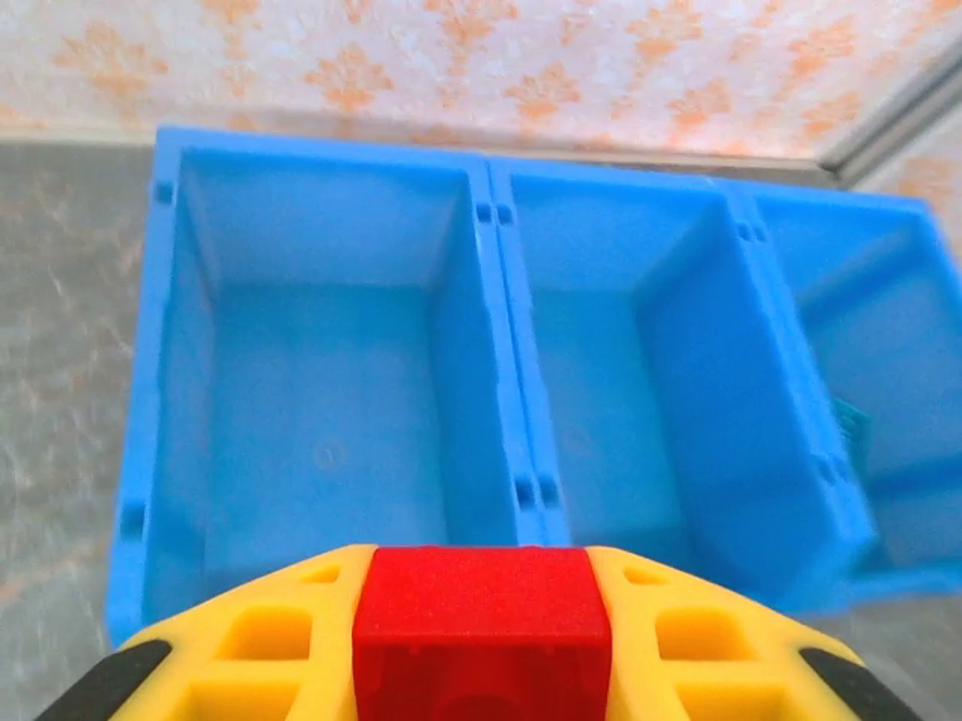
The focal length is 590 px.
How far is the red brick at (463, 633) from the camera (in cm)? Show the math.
Real size: about 2.8 cm
Opposite edges: (353, 633), (611, 633)
Size in the image = 611 - 353 = 258 px
Distance = focal length * real size / size in the image = 590 * 2.8 / 258 = 6.4 cm
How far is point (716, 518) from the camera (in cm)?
34.4
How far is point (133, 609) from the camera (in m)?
0.187
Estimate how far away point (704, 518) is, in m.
0.354
